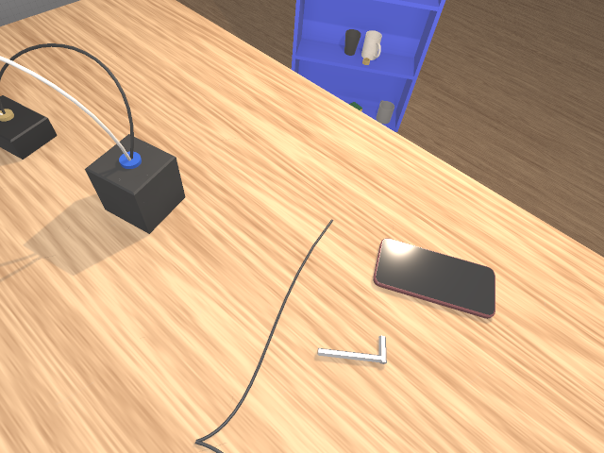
relative depth the point at 489,241 wrt the hex key seen at 357,355 - 0.116 m
depth to the phone seen at 436,277 - 0.498 m
the phone seen at 436,277 distance from the point at 188,175 - 0.366 m
